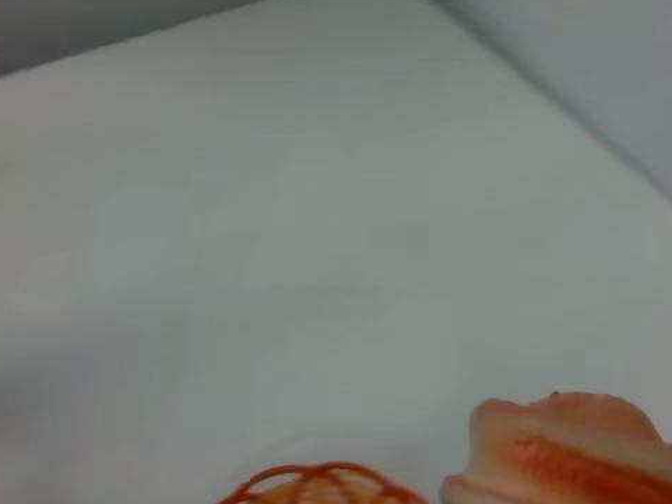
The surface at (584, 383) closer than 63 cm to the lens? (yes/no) Yes.
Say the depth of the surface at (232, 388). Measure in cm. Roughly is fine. About 42 cm.
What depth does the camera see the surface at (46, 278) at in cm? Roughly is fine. Its depth is about 48 cm.
